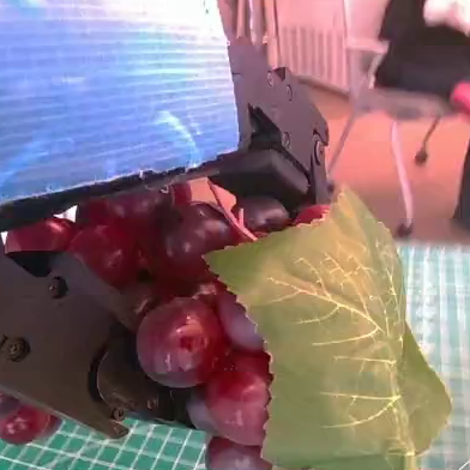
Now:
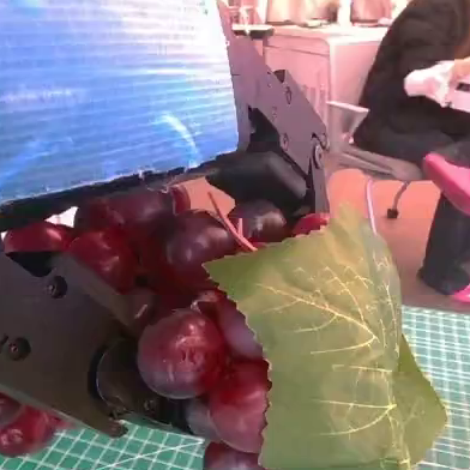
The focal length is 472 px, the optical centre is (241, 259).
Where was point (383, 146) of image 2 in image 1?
[407, 83]
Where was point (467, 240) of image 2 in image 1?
out of view
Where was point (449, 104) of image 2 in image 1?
out of view
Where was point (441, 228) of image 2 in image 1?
out of view
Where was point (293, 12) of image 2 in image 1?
out of view
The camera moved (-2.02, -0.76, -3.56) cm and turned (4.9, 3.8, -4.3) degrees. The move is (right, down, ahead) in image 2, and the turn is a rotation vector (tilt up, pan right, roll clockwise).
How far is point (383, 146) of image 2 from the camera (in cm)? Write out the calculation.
In image 1: (407, 83)
Lens distortion: small
Without the rotation = (407, 83) rotated by (-4.9, -3.8, 4.3) degrees = (379, 142)
Shift in x = 379 - 383 = -4 px, too small to triangulate
Estimated depth ≈ 166.1 cm
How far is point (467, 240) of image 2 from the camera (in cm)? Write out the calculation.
In image 1: out of view, so can't triangulate
Estimated depth ≈ 168.7 cm
